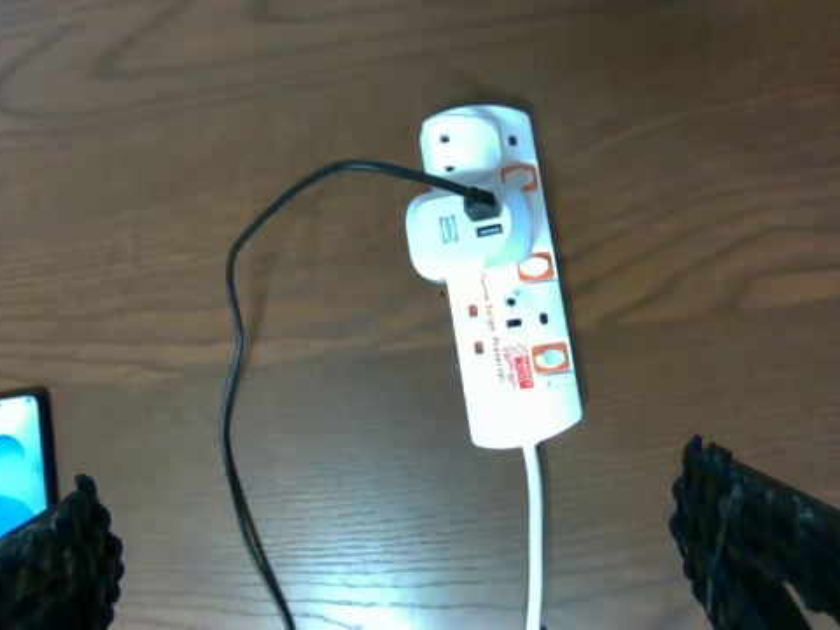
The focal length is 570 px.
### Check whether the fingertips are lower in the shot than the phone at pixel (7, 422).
yes

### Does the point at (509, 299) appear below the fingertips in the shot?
no

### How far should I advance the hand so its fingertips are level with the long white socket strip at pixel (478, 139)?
~28.0 cm

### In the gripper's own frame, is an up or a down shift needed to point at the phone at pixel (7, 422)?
down

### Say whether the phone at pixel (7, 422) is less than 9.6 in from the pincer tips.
no

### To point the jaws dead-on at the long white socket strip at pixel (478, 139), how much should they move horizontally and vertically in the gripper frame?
right 6.0 cm, then up 2.5 cm

